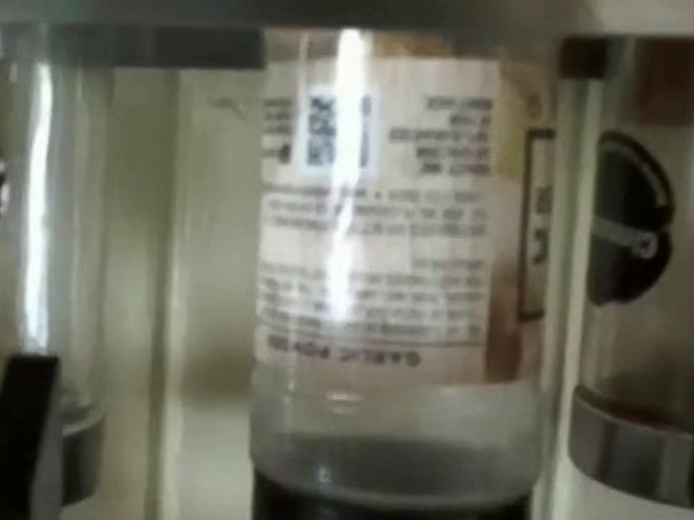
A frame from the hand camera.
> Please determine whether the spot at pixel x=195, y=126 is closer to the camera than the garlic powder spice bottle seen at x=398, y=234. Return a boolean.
False
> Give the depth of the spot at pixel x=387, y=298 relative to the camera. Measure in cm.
The camera is 16.9 centimetres from the spot at pixel x=387, y=298.
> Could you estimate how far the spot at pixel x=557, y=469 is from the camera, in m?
0.257 metres from the camera.
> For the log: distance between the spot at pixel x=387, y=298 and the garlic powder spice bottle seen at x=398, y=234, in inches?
My estimate is 0.4 inches.
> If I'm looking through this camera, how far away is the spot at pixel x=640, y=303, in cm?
Its depth is about 21.7 centimetres.
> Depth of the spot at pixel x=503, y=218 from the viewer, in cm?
17.1 centimetres or so.
